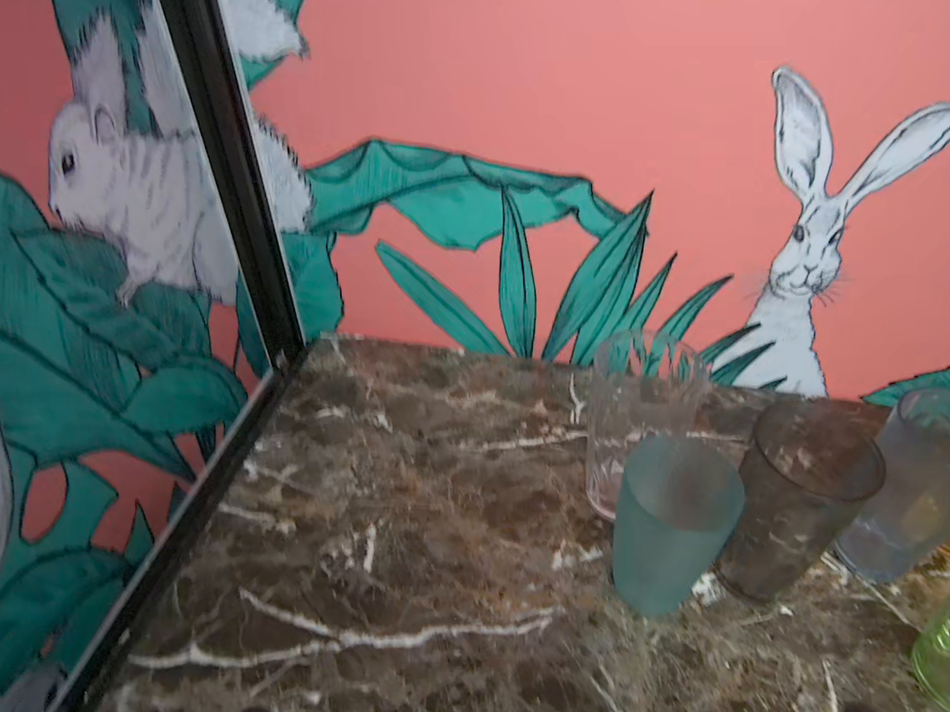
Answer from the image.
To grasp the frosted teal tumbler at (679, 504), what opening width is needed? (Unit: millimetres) 69 mm
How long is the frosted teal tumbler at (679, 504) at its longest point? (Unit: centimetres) 12.7 cm
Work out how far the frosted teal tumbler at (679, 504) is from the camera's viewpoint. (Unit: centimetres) 36.3 cm
